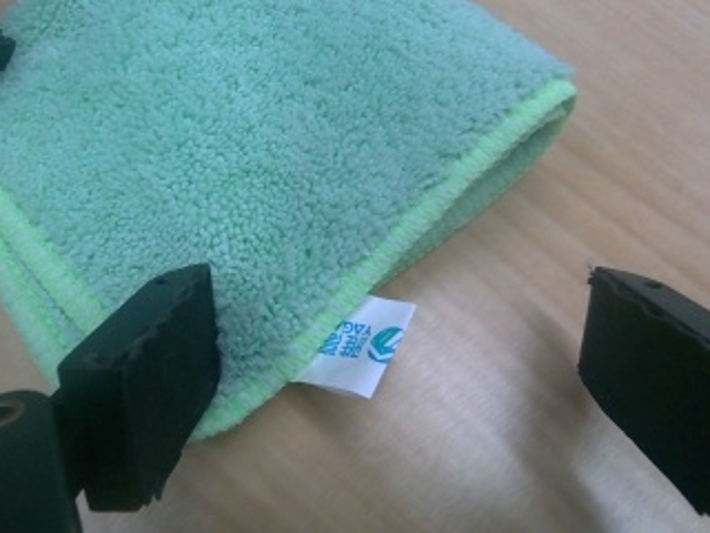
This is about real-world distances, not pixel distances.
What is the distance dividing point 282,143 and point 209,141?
1.6 cm

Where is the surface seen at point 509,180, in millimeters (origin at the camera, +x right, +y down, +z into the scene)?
(39, -22, 121)

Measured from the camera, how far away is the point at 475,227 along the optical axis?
121mm

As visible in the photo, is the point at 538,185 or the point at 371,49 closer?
the point at 371,49

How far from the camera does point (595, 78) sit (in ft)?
0.467

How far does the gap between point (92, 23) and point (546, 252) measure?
125mm

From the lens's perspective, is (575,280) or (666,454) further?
(575,280)

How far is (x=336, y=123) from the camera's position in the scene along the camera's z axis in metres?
0.097

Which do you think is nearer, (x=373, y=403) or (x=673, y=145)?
(x=373, y=403)

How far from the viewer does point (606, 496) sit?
0.313 ft

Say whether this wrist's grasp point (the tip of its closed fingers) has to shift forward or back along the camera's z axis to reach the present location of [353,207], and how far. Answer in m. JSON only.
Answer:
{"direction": "back", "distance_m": 0.021}

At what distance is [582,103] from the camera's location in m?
0.138

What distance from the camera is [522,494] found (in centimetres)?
9.6

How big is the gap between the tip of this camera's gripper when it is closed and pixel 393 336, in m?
0.016

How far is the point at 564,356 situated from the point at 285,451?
0.064m

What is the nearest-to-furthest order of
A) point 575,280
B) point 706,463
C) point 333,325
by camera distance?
point 706,463 < point 333,325 < point 575,280

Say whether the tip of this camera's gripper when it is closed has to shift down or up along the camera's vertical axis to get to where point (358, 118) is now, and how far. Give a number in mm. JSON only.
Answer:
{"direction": "up", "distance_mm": 38}

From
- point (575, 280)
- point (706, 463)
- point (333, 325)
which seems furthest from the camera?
point (575, 280)

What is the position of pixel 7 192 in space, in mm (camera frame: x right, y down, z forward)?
(-75, -16, 104)

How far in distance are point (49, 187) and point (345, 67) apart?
0.068 m

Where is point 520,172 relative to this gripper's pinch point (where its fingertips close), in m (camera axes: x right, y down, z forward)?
(0.032, -0.032, 0.008)

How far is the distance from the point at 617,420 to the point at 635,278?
2.4 cm

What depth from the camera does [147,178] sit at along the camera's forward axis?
10.1cm

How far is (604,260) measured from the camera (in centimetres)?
11.7

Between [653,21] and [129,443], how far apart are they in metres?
0.185

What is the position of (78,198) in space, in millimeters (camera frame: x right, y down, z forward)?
(-58, -14, 101)

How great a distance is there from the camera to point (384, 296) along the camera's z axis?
0.113 meters
